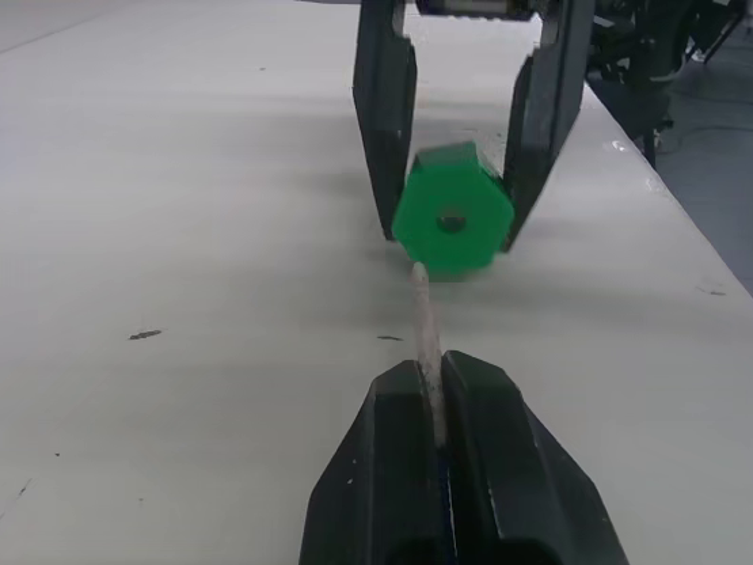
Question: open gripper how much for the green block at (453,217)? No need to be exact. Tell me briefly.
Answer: Around 28 mm, I'd say.

